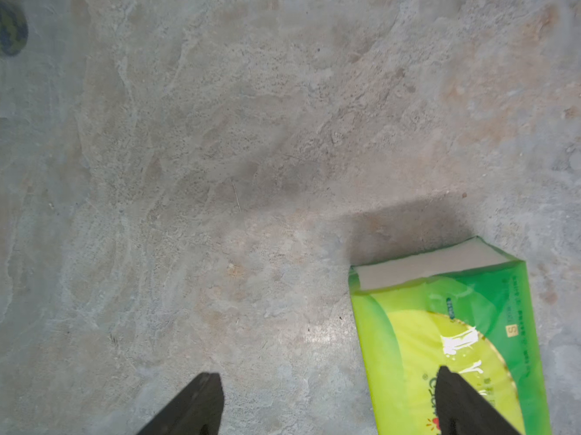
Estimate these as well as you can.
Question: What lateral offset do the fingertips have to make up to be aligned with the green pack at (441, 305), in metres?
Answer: 0.058 metres right

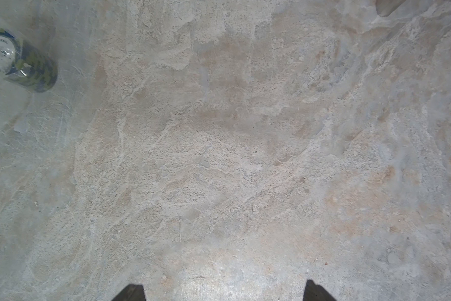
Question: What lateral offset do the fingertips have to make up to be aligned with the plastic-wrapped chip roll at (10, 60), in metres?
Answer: 0.185 metres left

